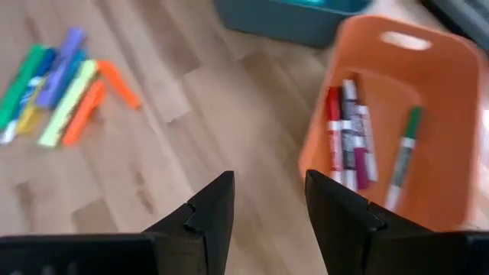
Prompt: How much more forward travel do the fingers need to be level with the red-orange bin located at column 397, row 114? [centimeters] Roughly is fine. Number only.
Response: 20

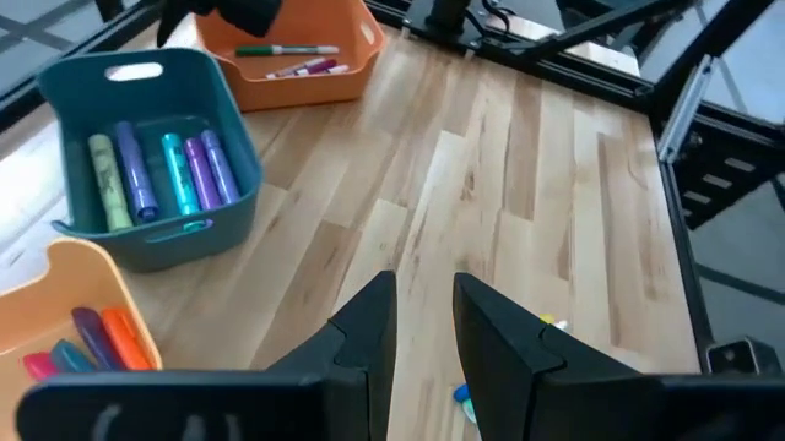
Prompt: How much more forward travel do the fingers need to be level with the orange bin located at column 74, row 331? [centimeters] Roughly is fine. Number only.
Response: 15

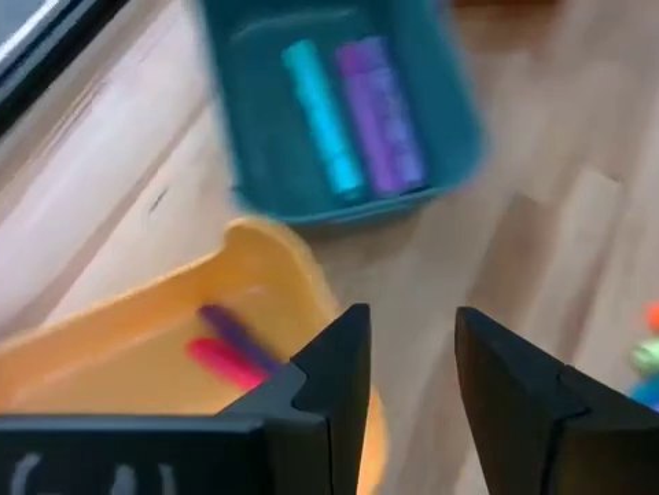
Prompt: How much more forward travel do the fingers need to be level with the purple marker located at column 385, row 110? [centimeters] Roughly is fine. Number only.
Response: 23

